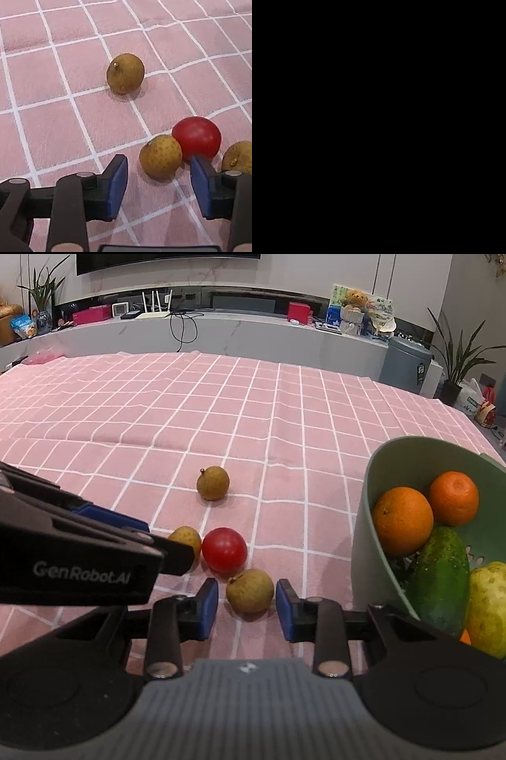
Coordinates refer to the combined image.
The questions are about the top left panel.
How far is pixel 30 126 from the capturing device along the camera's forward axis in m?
0.195

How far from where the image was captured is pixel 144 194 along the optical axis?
184 mm

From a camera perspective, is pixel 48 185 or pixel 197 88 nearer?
pixel 48 185

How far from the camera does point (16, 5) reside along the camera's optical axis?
25.1 centimetres

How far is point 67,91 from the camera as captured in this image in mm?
214

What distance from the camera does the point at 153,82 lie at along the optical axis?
0.751 feet

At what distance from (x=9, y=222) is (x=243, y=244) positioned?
58mm

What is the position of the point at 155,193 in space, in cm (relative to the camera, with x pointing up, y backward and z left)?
(-4.2, -18.6, -1.7)

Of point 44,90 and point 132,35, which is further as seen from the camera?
point 132,35

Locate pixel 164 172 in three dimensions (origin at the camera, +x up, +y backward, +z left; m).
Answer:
(-0.028, -0.179, -0.022)

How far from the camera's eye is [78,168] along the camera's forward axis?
18.6cm

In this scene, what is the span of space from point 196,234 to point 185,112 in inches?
3.45

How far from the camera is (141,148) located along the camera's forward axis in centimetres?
20.0

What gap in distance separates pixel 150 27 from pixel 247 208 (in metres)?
0.211

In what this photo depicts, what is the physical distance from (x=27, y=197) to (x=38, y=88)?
5.01 inches

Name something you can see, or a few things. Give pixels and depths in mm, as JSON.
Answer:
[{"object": "red tomato", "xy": [196, 137], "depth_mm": 185}]

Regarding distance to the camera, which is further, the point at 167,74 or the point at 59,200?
the point at 167,74

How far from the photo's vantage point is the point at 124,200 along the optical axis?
18.0cm
